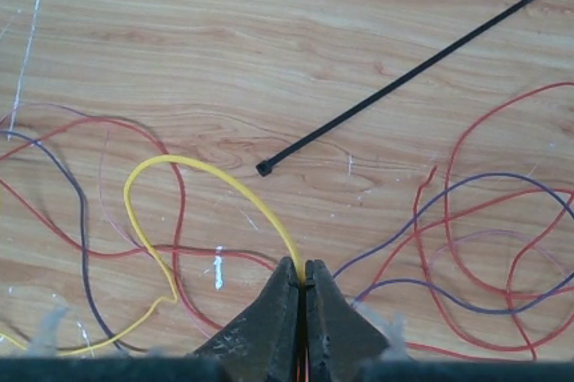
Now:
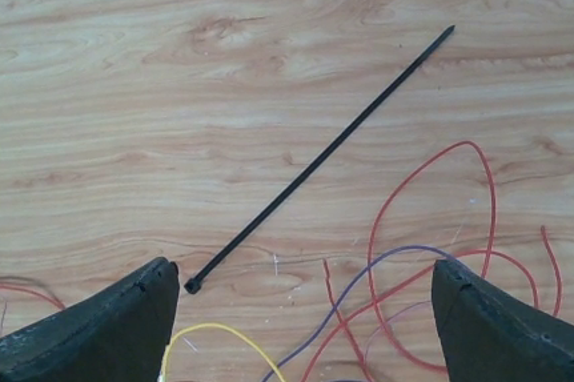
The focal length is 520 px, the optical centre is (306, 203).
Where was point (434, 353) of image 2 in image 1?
[496, 275]
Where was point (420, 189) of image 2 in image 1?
[503, 123]
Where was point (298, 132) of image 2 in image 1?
[393, 44]
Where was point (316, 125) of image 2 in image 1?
[412, 41]
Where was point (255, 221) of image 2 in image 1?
[336, 119]
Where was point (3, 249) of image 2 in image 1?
[69, 95]
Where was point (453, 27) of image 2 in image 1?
out of view
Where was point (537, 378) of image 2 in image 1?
on the gripper
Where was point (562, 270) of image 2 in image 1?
out of view
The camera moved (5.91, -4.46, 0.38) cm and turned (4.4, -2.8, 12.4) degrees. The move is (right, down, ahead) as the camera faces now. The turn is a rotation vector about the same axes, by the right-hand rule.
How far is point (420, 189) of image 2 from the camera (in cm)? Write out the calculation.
In image 1: (503, 123)
Lens distortion: small
Corrected for the turn = (503, 123) rotated by (-4.4, 2.8, -12.4) degrees = (512, 119)
Parallax in x = 512 - 420 = 92 px
Pixels from centre = 512 - 306 = 206 px
Depth = (focal length · move right - pixels from centre · move ahead) / parallax = (520 · 5.91 - 206 · 0.38) / 92 = (3073.2 - 78.28) / 92 = 2994.92 / 92 = 32.6 cm
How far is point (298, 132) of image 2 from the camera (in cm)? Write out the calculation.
In image 1: (393, 44)
Lens distortion: small
Corrected for the turn = (393, 44) rotated by (-4.4, 2.8, -12.4) degrees = (385, 68)
Parallax in x = 385 - 298 = 87 px
Pixels from centre = 385 - 306 = 79 px
Depth = (focal length · move right - pixels from centre · move ahead) / parallax = (520 · 5.91 - 79 · 0.38) / 87 = (3073.2 - 30.02) / 87 = 3043.18 / 87 = 35.0 cm
